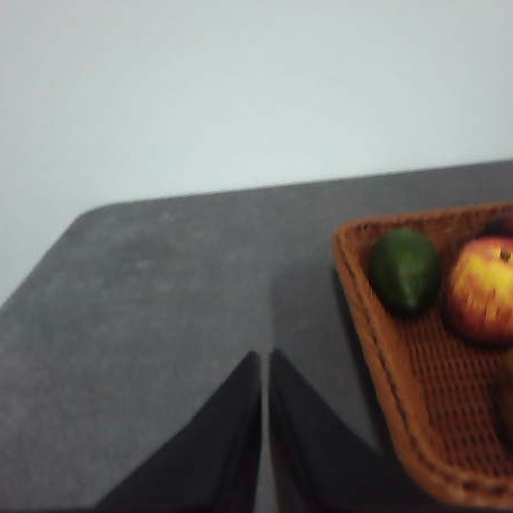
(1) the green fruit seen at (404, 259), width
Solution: It's about 53 millimetres across.
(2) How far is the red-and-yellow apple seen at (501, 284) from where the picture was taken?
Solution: The red-and-yellow apple seen at (501, 284) sits about 332 millimetres away.
